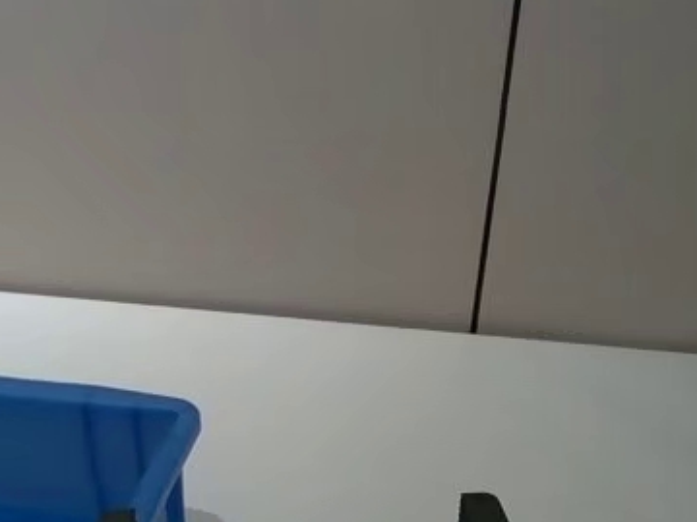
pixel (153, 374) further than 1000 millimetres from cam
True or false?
False.
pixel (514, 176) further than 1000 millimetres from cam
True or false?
False.
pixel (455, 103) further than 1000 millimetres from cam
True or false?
False.
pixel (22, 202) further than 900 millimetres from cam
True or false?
False.
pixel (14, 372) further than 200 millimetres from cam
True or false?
True.
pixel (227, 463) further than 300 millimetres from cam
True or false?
True.
